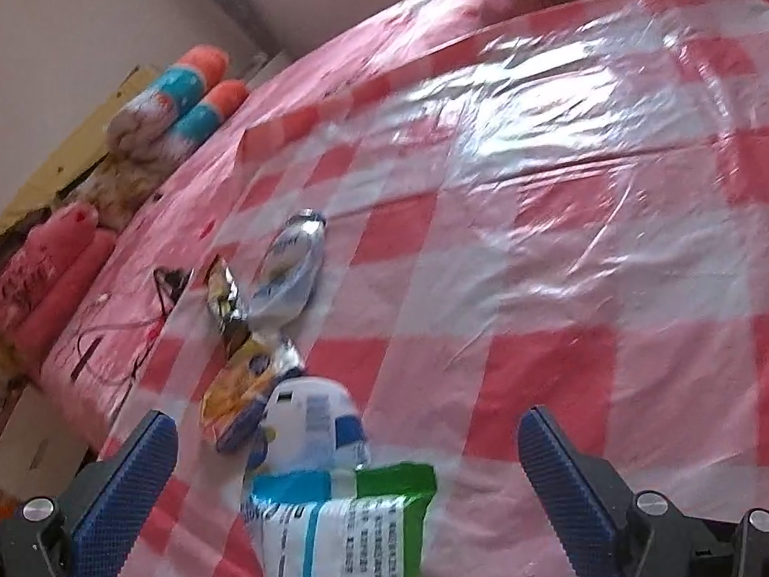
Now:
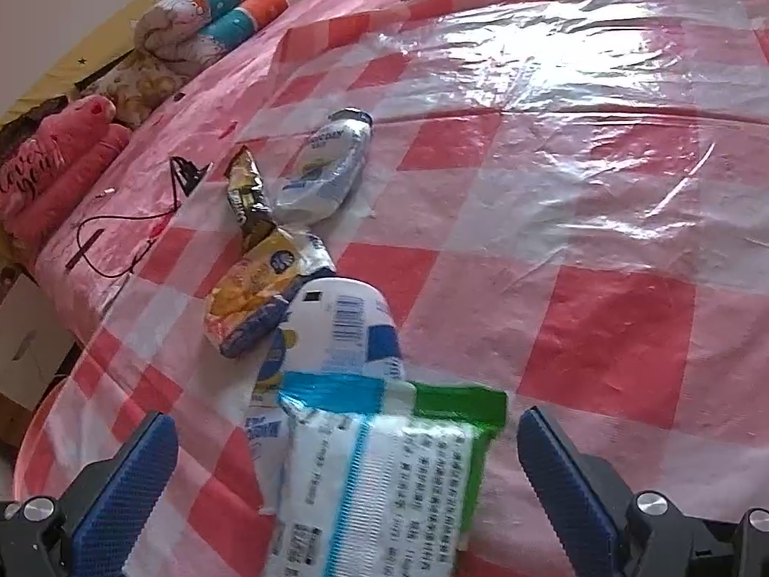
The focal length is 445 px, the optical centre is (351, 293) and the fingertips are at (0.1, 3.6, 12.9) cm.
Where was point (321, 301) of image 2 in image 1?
[293, 400]
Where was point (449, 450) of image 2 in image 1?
[384, 521]
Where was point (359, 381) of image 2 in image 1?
[312, 474]
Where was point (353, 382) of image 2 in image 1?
[306, 476]
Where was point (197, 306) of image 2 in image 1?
[194, 410]
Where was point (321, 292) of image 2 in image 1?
[291, 393]
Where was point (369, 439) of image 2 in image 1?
[318, 522]
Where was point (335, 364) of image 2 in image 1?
[310, 453]
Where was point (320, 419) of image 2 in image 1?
[281, 512]
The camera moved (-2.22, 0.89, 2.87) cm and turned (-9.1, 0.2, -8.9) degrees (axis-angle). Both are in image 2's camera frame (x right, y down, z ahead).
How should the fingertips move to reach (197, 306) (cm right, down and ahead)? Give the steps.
Match in image 1: (194, 410)
Lens distortion: too large to triangulate
Depth by eye ≈ 28.2 cm
Right of the camera ≈ -10.2 cm
Down from the camera ≈ 0.9 cm
Offset = (right, down, depth) − fingertips = (-10.2, 0.9, 28.2) − (0.1, 3.6, 12.9) = (-10.3, -2.7, 15.3) cm
Would the fingertips close on that exact spot? no
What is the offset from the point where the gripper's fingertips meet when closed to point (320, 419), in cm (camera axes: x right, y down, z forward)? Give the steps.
Match in image 1: (281, 512)
Lens distortion: too large to triangulate
Depth by eye ≈ 13.0 cm
Right of the camera = (x − centre x) × depth / focal length = (320 − 351) × 13.0 / 445 = -0.9 cm
Down from the camera = (y − centre y) × depth / focal length = (419 − 293) × 13.0 / 445 = 3.7 cm
Offset = (right, down, depth) − fingertips = (-0.9, 3.7, 13.0) − (0.1, 3.6, 12.9) = (-1.0, 0.1, 0.1) cm
Would the fingertips close on that exact spot? yes
